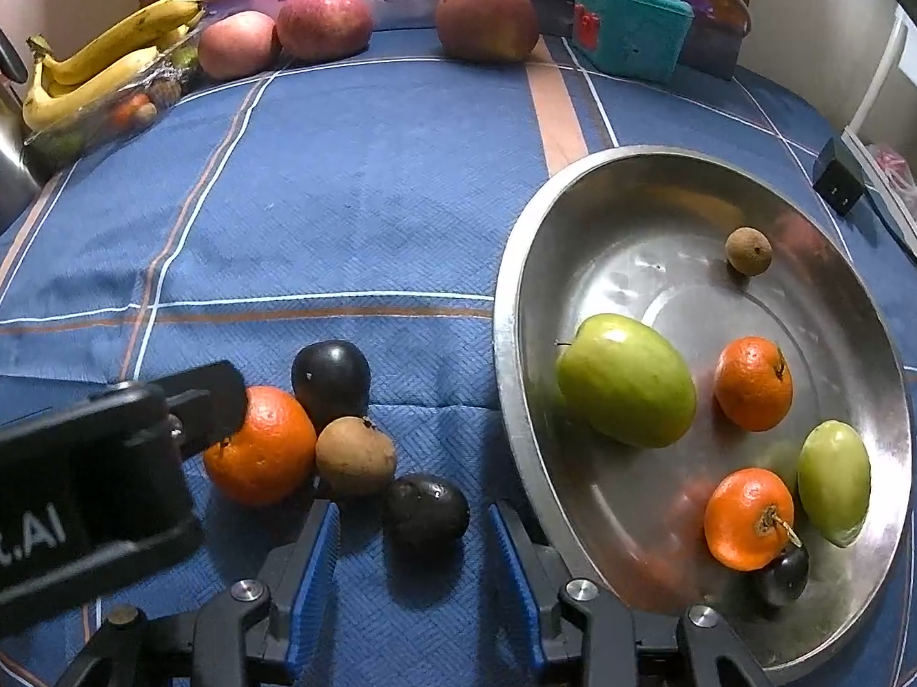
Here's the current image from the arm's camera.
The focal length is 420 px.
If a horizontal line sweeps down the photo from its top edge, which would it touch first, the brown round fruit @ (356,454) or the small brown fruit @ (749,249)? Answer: The small brown fruit.
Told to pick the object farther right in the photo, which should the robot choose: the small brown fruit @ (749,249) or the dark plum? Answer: The small brown fruit.
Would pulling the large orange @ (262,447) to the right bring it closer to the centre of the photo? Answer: Yes.
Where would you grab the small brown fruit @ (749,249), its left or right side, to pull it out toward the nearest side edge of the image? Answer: Right.
